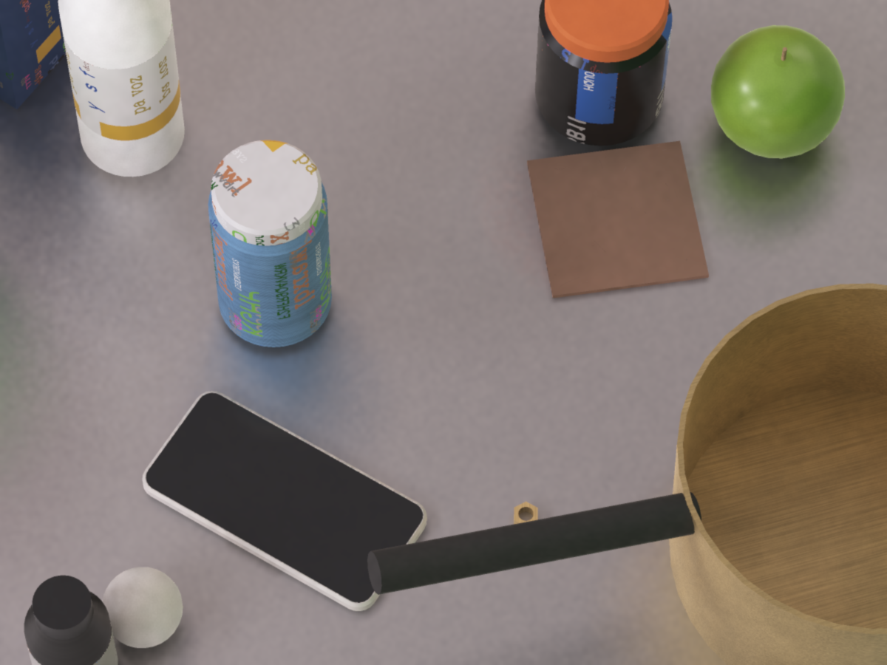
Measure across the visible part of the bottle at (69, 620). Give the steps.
True size ≈ 4.3 cm
Edge pixels: (24, 620), (109, 620)
Apparent size = 109 − 24 = 85 px
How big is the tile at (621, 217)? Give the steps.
True size ≈ 8.9 cm
Edge pixels: (539, 229), (694, 208)
Apparent size = √((694 − 539)² + (229 − 208)²) = 156 px
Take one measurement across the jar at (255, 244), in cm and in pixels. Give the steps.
True size ≈ 6.2 cm
Edge pixels: (212, 247), (328, 240)
Apparent size = √((328 − 212)² + (247 − 240)²) = 116 px
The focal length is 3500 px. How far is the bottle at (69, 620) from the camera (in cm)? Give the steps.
Depth = focal length × true size ÷ apparent size = 3500 × 4.3 ÷ 85 = 177.1 cm
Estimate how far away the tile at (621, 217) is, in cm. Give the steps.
Depth = focal length × true size ÷ apparent size = 3500 × 8.9 ÷ 156 = 199.7 cm
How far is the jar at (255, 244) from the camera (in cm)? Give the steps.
Depth = focal length × true size ÷ apparent size = 3500 × 6.2 ÷ 116 = 187.1 cm
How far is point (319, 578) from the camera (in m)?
1.876
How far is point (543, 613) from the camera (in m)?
1.876
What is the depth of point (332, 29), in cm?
204.9
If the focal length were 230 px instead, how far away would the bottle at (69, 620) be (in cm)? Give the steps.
Depth = focal length × true size ÷ apparent size = 230 × 4.3 ÷ 85 = 11.6 cm
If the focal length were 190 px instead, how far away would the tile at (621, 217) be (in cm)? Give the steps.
Depth = focal length × true size ÷ apparent size = 190 × 8.9 ÷ 156 = 10.8 cm
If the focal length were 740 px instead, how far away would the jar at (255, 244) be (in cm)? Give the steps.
Depth = focal length × true size ÷ apparent size = 740 × 6.2 ÷ 116 = 39.6 cm
